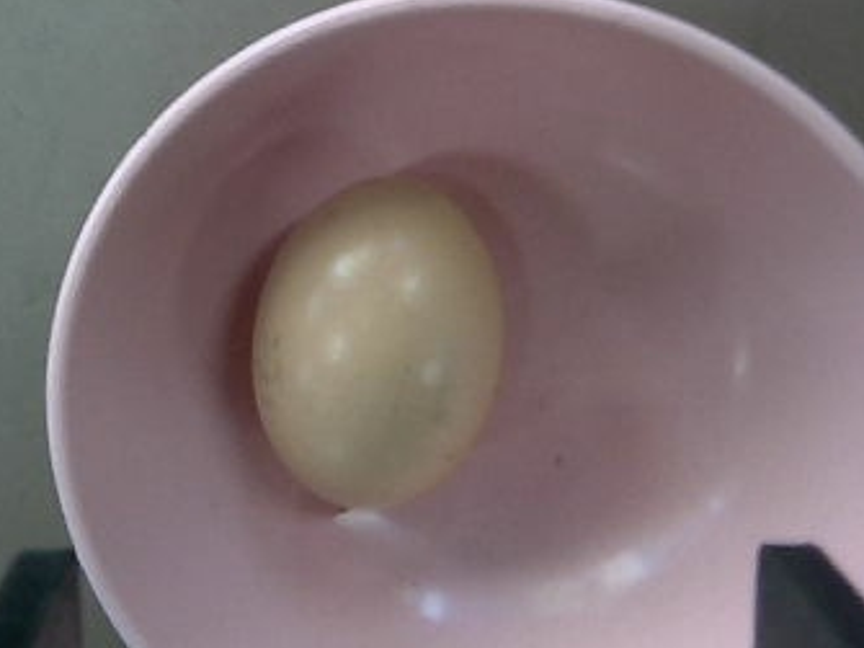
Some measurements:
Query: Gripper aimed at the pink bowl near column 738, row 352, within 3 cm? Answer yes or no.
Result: no
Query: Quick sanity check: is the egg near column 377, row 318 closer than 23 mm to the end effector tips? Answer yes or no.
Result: no
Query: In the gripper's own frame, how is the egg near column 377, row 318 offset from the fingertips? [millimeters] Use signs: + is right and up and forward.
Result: -3, 27, 39
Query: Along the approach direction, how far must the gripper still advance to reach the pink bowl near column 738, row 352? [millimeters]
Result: 45
